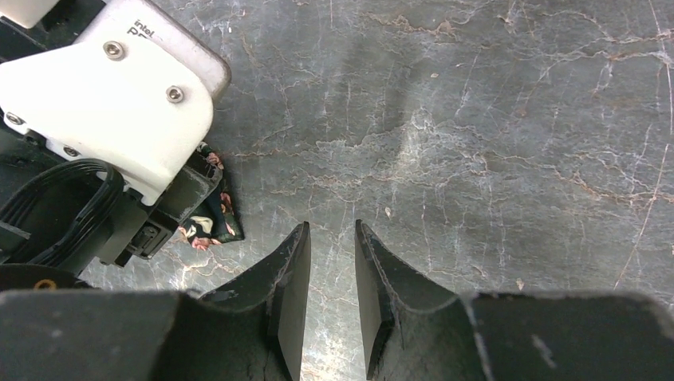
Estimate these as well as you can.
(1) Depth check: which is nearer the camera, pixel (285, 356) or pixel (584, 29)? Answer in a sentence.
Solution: In this photo, of pixel (285, 356) and pixel (584, 29), the one closer to the camera is pixel (285, 356).
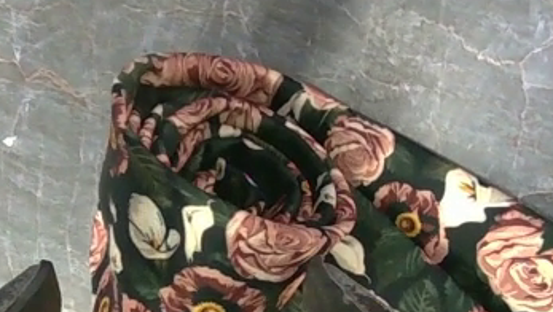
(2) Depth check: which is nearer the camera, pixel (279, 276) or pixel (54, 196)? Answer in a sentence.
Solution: In this photo, of pixel (279, 276) and pixel (54, 196), the one closer to the camera is pixel (279, 276).
